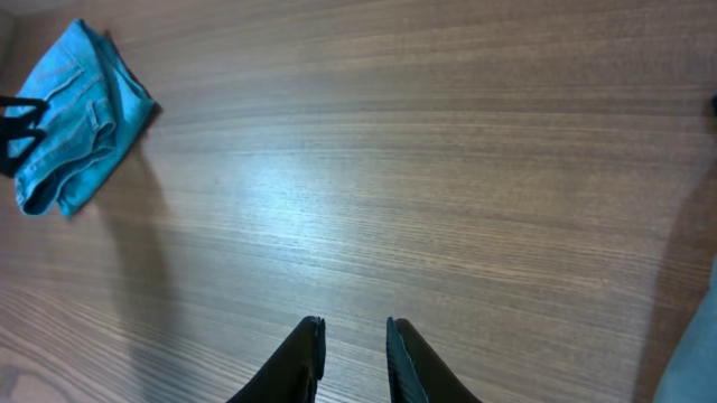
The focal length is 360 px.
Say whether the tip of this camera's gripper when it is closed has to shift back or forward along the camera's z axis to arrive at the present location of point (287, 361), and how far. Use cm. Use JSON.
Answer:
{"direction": "back", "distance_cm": 2.8}

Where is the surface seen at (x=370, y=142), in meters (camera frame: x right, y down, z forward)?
(0.016, -0.060, 0.377)

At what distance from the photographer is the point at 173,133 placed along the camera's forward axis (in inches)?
19.31

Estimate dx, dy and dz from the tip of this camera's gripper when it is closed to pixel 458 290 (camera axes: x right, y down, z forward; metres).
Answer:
(0.090, 0.043, 0.220)

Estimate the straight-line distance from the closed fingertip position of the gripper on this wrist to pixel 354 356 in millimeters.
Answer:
266

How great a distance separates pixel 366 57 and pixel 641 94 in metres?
0.26

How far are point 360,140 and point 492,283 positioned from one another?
0.19 meters

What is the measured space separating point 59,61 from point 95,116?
0.14 meters

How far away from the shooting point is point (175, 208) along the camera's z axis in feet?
1.51

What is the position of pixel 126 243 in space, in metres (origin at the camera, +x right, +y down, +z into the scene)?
(-0.305, 0.057, 0.480)

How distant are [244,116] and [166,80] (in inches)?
6.66

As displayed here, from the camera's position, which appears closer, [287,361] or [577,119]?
[287,361]

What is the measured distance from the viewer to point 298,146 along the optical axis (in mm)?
409

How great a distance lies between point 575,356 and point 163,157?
0.51 meters

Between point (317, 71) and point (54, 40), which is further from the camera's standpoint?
point (54, 40)

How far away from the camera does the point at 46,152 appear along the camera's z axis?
1.583 ft

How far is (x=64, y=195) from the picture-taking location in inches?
20.43

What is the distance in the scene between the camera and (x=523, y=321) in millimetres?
292

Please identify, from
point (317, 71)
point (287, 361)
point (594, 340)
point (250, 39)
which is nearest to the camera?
point (287, 361)

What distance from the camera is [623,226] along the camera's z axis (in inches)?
11.04

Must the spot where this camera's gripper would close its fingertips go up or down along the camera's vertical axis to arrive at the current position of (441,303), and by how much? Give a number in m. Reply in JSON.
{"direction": "down", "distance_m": 0.056}

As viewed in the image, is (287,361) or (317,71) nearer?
(287,361)

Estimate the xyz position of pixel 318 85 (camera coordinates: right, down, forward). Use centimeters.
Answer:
(-4.2, -13.2, 41.7)

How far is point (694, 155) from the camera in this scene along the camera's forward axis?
273mm

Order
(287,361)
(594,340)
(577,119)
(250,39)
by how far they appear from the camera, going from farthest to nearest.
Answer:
(250,39) > (577,119) > (594,340) > (287,361)

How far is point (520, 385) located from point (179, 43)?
590 mm

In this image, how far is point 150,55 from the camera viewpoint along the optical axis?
546 mm
